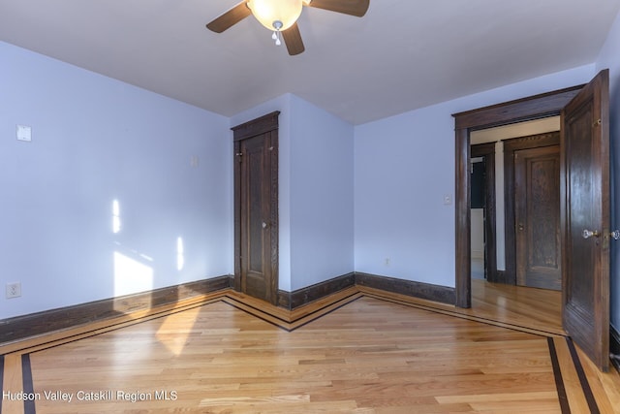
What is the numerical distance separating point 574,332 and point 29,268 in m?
4.61

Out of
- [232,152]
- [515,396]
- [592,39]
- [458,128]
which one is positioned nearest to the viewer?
[515,396]

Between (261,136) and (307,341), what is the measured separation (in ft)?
7.75

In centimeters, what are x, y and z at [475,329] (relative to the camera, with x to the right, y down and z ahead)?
(154, 113, 247)

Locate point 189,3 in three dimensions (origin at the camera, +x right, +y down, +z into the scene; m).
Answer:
(-0.78, -1.31, 1.72)

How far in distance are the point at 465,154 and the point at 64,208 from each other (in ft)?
13.4

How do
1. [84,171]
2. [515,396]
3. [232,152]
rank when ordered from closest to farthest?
[515,396] → [84,171] → [232,152]

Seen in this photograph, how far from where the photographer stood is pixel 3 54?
2.16 metres

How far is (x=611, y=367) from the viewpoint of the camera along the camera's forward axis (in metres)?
1.85

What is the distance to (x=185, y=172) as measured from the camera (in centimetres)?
331

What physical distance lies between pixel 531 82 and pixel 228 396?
3.76 m

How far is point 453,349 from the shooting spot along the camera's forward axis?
211 centimetres

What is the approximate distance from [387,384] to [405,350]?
0.49 m

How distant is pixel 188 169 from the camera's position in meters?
3.35

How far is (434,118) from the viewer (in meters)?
3.27

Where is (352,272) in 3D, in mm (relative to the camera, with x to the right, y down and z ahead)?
(620, 970, 3920)

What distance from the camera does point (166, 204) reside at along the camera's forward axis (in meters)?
3.13

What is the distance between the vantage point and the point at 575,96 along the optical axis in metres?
2.18

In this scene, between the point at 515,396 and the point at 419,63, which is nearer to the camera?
the point at 515,396

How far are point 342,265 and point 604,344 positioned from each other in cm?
249

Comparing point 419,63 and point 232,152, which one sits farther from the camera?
point 232,152

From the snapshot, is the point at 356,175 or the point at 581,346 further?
the point at 356,175

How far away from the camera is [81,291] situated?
2.52 m
